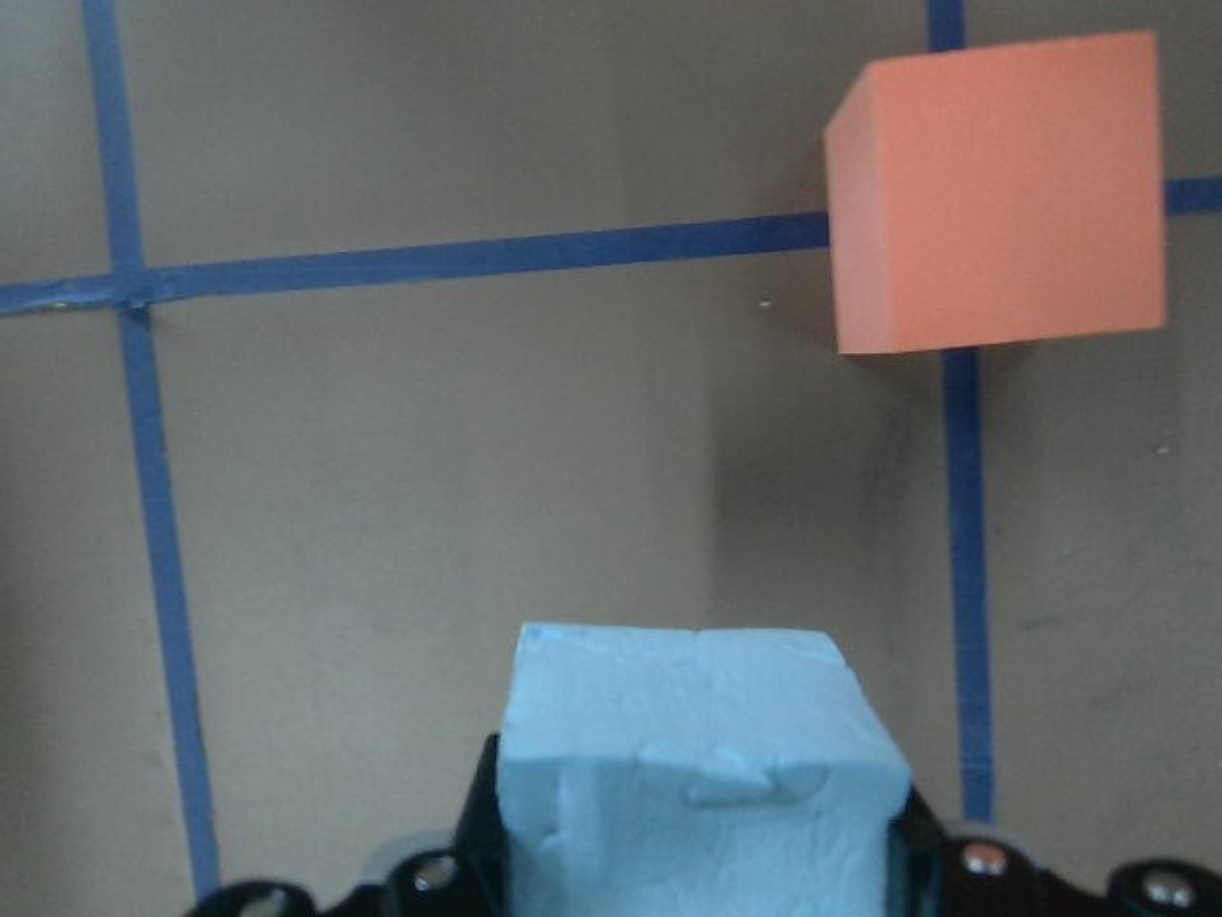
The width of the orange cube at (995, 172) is 7.8 cm.
